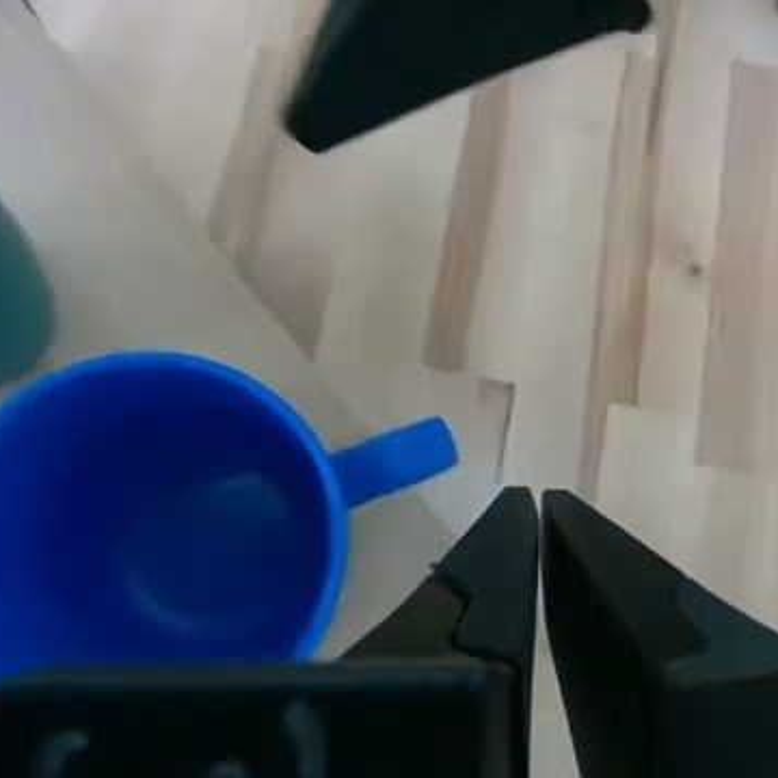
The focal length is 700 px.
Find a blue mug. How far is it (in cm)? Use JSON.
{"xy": [135, 537], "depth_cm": 22.8}
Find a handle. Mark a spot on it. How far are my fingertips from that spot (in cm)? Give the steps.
Where the fingertips would meet: pixel (540, 519), depth ≈ 11.0 cm
Handle: pixel (409, 454), depth ≈ 17.5 cm
Forward = object depth − fingertip depth = 17.5 − 11.0 = 6.5 cm
Right of the fingertips ≈ -2.6 cm
Down from the fingertips ≈ -0.5 cm
Total distance = √(forward² + right² + down²) = √(6.5² + (-2.6)² + (-0.5)²) = 7.0 cm
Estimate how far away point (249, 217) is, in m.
0.304
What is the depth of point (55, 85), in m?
0.258
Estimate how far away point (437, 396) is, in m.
0.306
